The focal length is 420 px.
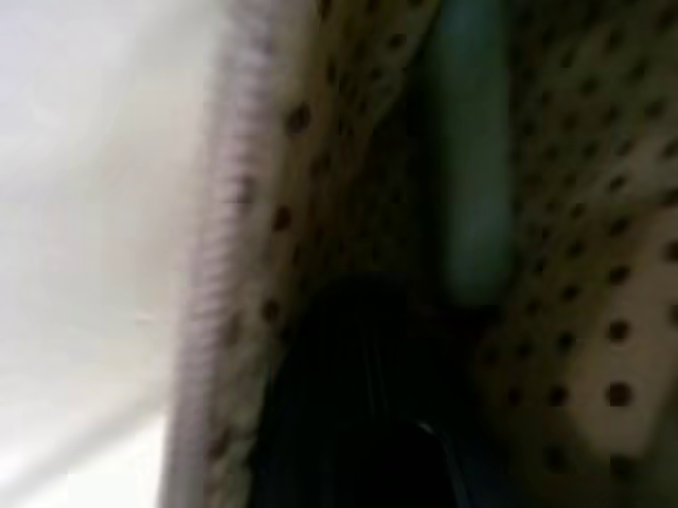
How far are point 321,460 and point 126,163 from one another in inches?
3.77

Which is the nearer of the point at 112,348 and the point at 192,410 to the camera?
the point at 192,410

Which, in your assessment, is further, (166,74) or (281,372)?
(166,74)

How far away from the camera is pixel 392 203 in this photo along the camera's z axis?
4.00 inches

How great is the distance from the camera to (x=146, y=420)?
11.6cm

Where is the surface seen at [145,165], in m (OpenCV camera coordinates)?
(-0.052, -0.025, 0.115)

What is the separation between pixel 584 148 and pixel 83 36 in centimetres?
12.5

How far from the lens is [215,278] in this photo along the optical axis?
0.068 metres

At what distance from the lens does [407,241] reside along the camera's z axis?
103mm

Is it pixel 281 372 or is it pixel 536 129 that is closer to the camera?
pixel 281 372

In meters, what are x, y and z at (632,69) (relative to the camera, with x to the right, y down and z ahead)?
(0.063, -0.039, 0.087)

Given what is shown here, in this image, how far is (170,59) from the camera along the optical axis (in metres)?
0.117

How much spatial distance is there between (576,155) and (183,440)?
9.4cm

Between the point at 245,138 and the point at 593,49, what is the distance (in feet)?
0.258

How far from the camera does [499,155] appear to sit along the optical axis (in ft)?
0.306

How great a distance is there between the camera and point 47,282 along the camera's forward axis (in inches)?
4.19

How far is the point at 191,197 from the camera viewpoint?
120 millimetres

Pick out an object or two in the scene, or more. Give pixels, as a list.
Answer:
- light green marker (471,201)
